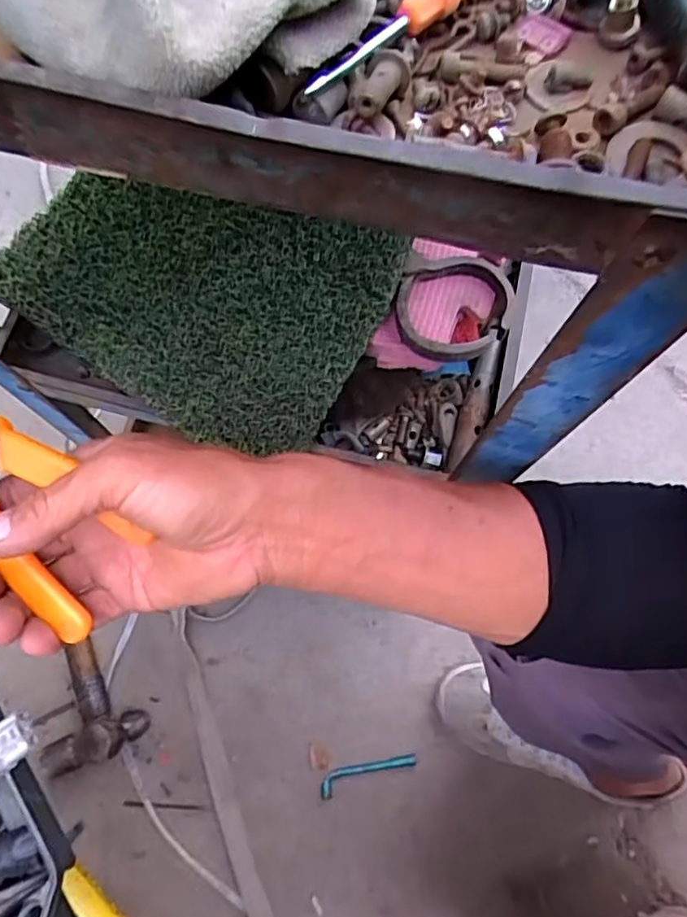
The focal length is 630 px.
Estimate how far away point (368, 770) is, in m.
0.743
